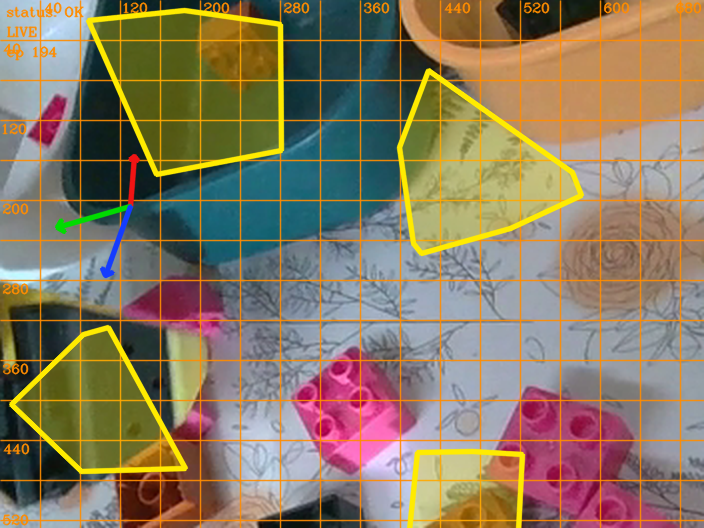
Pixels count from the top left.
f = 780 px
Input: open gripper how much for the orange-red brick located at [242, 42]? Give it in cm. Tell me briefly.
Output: Somewhere near 3.7 centimeters.
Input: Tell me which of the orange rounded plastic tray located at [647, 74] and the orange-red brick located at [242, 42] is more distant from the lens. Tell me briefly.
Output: The orange-red brick, I'd say.
